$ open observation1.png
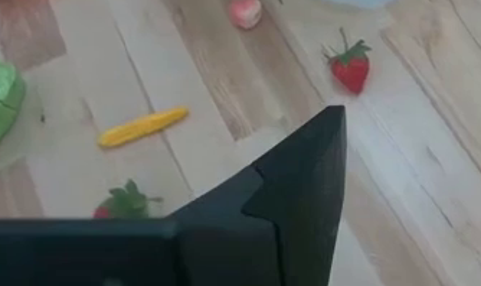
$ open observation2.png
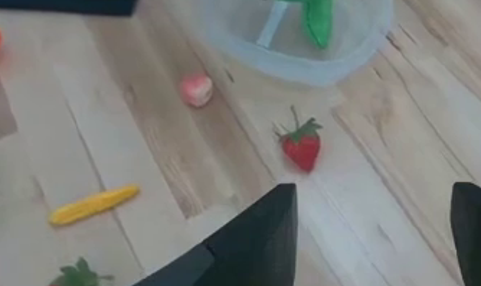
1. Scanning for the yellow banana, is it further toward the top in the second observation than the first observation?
No.
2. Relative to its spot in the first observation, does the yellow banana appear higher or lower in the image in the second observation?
Lower.
